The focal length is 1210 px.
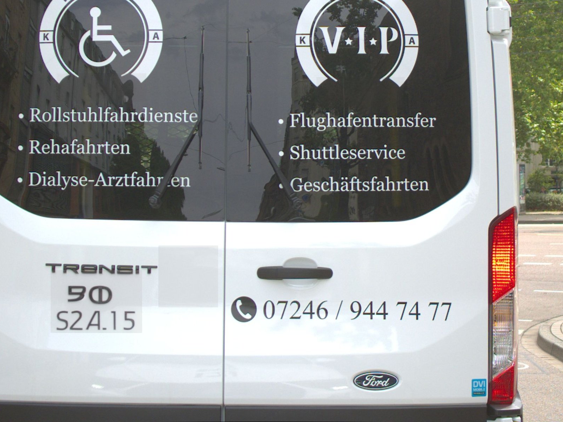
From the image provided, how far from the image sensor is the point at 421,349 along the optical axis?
3.81 metres

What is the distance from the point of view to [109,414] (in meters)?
3.75

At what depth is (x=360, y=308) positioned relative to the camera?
12.3ft

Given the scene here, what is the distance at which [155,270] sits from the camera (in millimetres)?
3771

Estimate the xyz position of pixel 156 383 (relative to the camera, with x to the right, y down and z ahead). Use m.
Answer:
(-0.39, 0.53, 3.74)

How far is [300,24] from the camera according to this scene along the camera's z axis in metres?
3.93

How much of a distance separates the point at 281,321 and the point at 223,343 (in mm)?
196

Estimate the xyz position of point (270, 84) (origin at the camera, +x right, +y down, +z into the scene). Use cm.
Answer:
(-3, -39, 374)

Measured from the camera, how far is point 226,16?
3.75m

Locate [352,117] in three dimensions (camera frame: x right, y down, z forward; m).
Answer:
(0.22, -0.29, 3.76)

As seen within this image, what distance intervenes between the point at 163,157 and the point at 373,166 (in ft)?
2.20

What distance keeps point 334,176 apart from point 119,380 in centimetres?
93

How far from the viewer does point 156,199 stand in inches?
147

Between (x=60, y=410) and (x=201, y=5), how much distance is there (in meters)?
1.35

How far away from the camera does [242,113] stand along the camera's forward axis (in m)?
3.76

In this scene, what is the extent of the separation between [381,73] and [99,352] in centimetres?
126

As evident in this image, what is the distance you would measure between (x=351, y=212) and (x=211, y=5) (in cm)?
79

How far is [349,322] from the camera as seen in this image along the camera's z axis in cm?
376
